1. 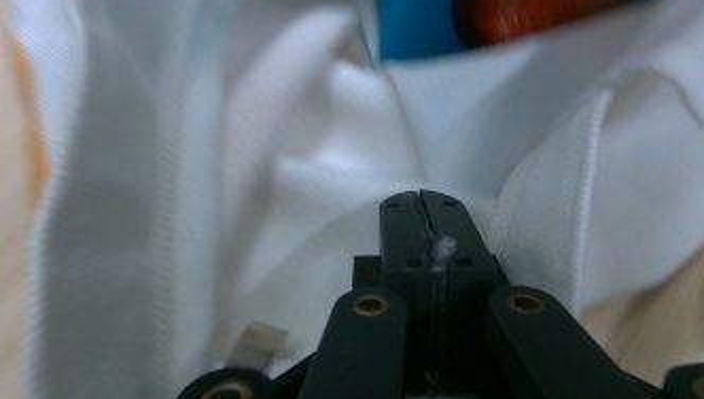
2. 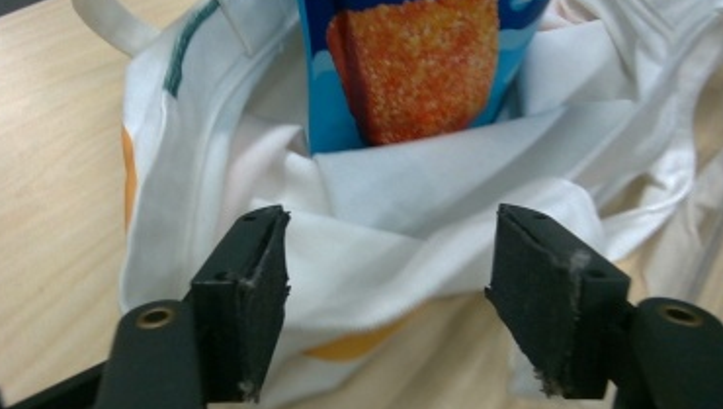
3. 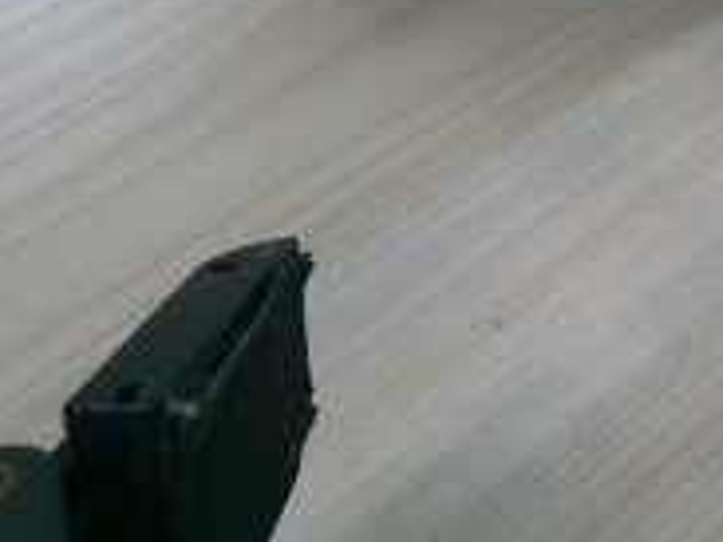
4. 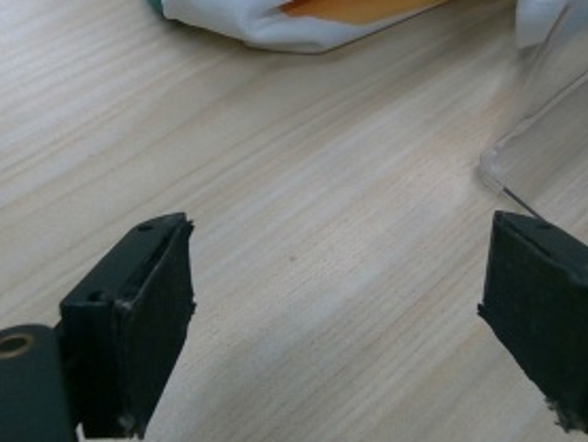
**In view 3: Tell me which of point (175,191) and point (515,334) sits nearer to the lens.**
point (515,334)

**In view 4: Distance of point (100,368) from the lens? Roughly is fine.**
7 centimeters

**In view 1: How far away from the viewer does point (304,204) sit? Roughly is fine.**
14 centimeters

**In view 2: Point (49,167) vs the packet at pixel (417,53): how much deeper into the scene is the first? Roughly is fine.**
5 centimeters

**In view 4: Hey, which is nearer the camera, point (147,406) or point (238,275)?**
point (147,406)

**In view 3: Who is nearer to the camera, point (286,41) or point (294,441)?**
point (294,441)

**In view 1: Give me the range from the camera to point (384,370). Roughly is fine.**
6 centimeters

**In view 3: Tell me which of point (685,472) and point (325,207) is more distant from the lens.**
point (325,207)

